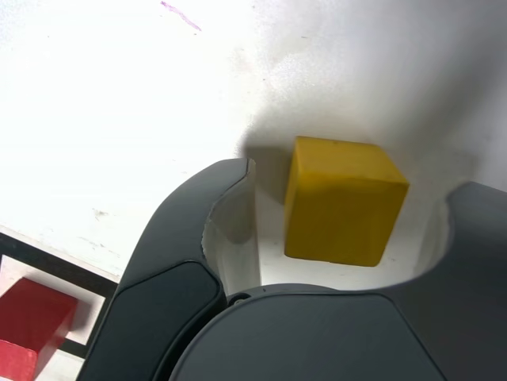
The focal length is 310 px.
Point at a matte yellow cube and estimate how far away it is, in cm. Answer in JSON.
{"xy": [343, 200], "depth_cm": 11.6}
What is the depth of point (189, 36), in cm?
13.0
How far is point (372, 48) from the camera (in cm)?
12.7
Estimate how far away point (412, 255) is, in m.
0.173
